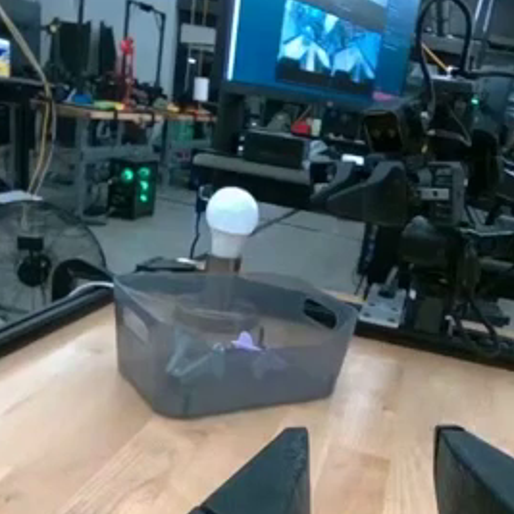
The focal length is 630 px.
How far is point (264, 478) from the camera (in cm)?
8.3
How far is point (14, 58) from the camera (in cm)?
416.2
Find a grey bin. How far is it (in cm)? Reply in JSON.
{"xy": [187, 345], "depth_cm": 46.6}
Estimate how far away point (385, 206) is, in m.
0.58
